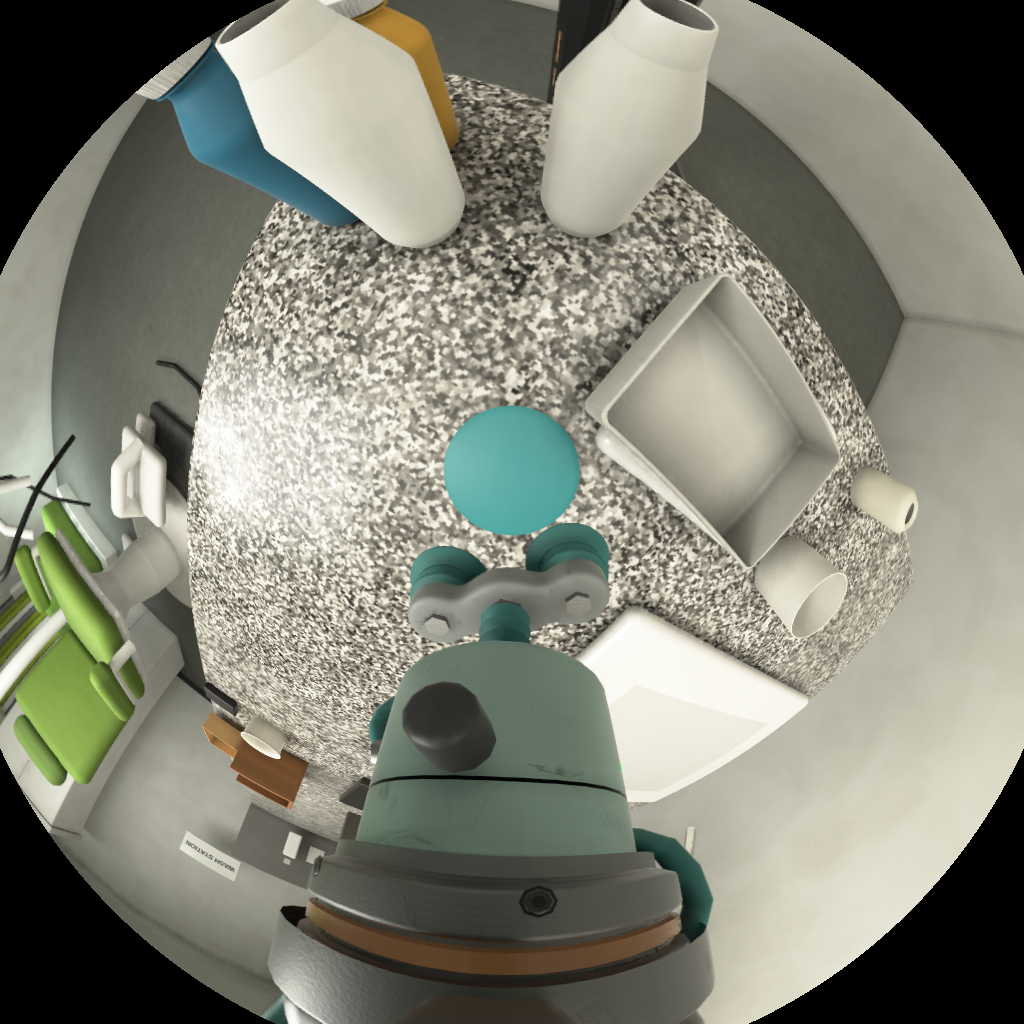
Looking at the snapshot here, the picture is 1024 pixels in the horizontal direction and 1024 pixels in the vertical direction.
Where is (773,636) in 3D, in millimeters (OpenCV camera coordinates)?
(380, 181, 368)

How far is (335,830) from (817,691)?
7.697 ft

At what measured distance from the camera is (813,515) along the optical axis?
0.288m

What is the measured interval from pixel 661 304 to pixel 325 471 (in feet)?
1.057

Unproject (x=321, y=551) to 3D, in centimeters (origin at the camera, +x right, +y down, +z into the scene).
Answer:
(-19.9, 4.1, 31.5)

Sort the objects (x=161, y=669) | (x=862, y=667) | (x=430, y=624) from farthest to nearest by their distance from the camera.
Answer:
(x=161, y=669) → (x=862, y=667) → (x=430, y=624)

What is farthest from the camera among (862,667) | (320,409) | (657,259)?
(862,667)

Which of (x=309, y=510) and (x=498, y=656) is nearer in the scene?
(x=498, y=656)

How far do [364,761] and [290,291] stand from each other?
809 mm

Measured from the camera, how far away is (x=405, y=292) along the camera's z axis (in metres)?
0.217

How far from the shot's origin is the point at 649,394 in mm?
222

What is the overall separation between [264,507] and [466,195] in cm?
35.1

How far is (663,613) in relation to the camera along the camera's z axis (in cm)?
34.1

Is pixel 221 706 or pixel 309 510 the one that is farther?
pixel 221 706

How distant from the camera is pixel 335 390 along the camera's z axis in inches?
9.79

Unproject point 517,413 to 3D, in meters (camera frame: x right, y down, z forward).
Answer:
(0.004, -0.075, 0.251)

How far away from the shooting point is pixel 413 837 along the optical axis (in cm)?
2.9

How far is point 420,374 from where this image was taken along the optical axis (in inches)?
9.65

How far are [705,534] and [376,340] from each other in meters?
0.346

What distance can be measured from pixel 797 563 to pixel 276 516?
545mm

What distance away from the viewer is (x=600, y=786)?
0.132 feet

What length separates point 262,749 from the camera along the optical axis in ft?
1.663

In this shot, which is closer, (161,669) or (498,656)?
(498,656)
